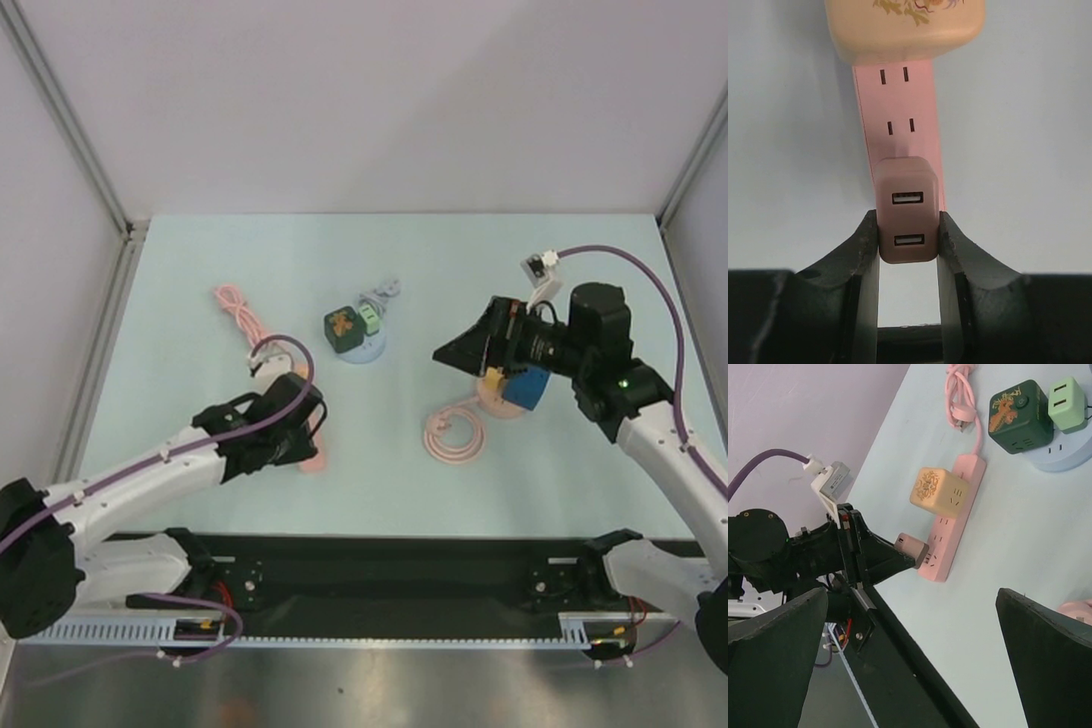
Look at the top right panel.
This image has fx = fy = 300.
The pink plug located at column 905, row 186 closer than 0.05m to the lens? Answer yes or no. No.
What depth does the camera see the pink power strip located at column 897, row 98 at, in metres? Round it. 0.17m.
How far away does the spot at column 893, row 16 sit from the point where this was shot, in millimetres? 101mm.
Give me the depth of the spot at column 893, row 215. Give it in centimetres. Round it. 12cm.
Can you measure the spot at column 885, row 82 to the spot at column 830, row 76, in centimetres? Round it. 4cm.
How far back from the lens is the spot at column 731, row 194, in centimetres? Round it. 19cm.
